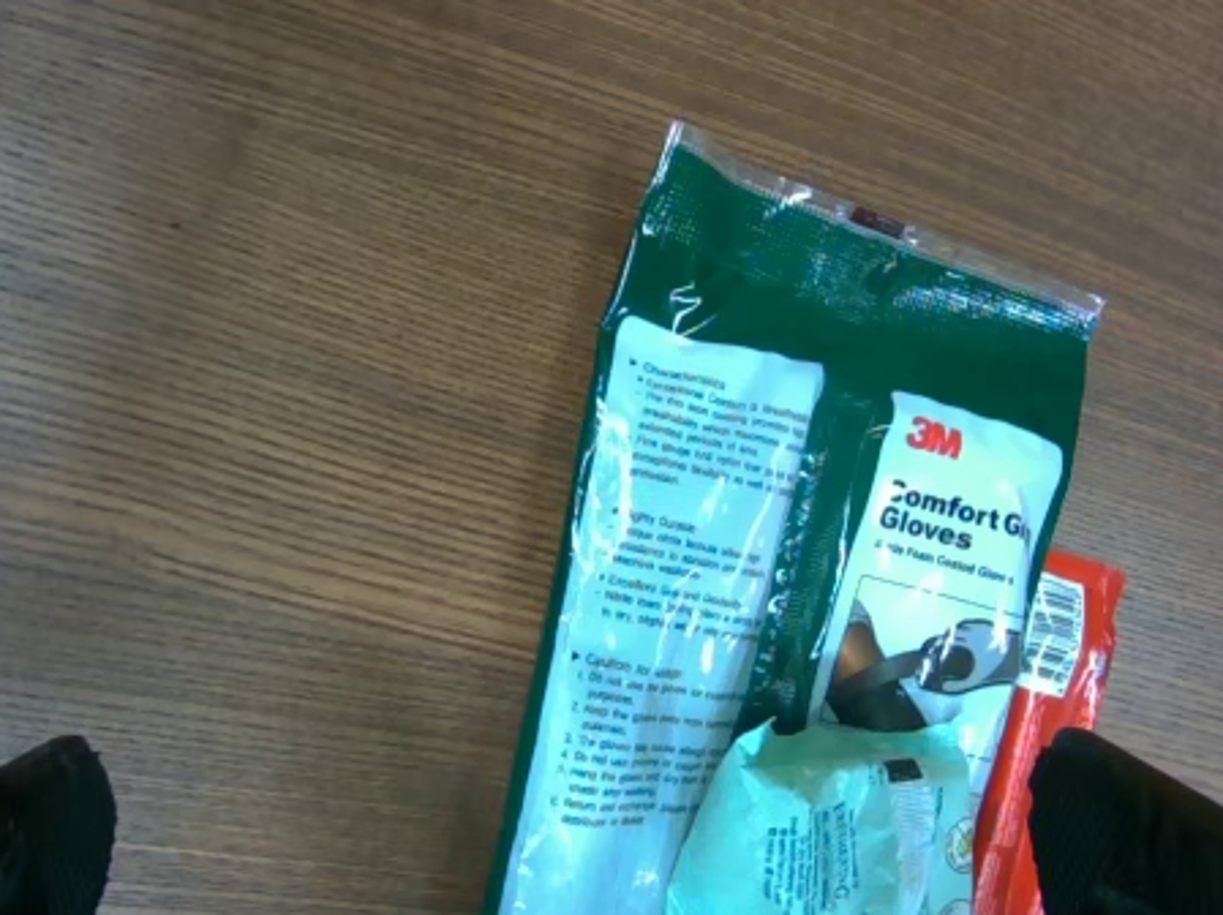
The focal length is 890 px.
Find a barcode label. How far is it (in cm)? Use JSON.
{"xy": [1058, 603], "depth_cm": 23.8}
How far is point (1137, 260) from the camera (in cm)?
25.3
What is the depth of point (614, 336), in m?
0.20
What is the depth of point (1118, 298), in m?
0.25
